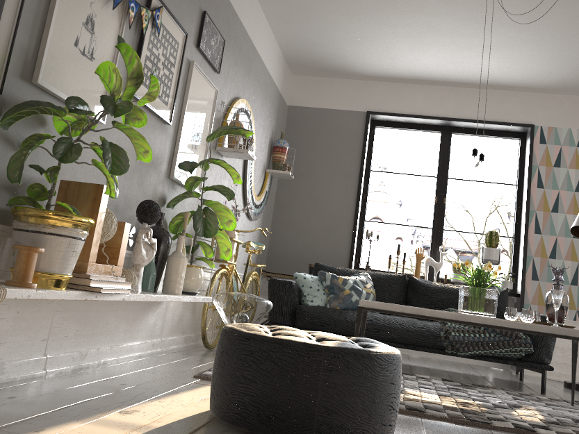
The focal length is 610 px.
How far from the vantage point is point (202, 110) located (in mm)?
4297

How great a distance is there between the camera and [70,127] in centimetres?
232

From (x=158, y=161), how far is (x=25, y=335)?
4.61 feet

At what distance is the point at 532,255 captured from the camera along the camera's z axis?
649 centimetres

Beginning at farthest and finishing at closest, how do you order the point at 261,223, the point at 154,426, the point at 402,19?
the point at 261,223
the point at 402,19
the point at 154,426

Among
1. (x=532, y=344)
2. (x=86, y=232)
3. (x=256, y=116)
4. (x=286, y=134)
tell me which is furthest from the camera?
(x=286, y=134)

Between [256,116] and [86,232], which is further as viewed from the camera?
[256,116]

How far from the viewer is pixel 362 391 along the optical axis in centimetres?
217

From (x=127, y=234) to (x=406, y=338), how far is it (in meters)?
2.81

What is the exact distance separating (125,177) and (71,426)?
1.60 metres

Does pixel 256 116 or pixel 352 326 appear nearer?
pixel 352 326

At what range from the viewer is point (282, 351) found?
2161 mm

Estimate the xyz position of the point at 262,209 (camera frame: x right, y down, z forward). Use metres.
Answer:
(-0.28, -0.08, 6.39)

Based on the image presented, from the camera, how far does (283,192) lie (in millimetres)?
7037

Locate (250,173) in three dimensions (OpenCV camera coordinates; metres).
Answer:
(-0.36, -0.41, 5.74)

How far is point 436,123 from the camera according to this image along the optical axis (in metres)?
6.95

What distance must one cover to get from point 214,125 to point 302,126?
8.47 ft

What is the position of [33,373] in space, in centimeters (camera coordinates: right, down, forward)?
(-108, 66, 267)

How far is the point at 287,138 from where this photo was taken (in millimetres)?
7117

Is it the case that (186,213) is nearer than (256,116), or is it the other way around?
(186,213)

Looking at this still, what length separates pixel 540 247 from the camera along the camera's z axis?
6487 millimetres

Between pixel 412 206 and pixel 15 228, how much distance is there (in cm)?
3624

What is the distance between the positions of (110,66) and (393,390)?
1.67m
